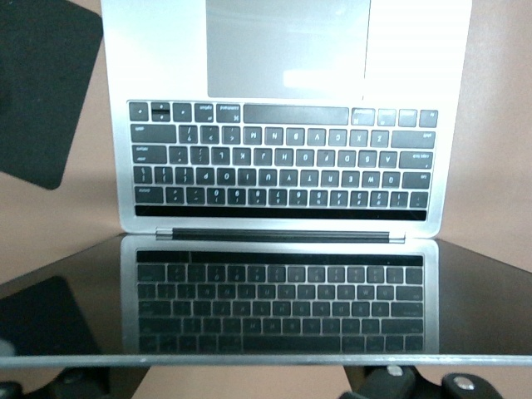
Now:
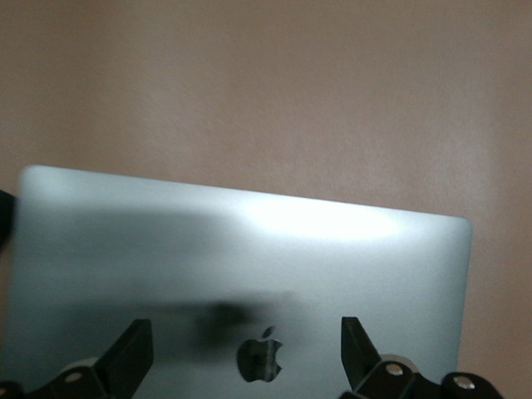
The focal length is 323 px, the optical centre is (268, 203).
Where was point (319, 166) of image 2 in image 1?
out of view
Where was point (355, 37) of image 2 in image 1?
out of view
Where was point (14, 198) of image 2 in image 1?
[97, 12]
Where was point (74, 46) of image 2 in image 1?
out of view
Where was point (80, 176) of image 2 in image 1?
out of view
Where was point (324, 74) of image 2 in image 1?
out of view
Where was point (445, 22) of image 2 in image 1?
out of view
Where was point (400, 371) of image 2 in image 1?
on the gripper
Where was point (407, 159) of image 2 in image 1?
out of view
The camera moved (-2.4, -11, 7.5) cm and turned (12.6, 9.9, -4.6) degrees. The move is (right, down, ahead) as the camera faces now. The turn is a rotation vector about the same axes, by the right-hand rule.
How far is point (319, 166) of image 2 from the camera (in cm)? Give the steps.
Same point in image 1: out of view, so can't triangulate
Depth: about 22.8 cm
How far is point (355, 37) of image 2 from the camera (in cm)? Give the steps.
Same point in image 1: out of view, so can't triangulate
Depth: about 23.2 cm
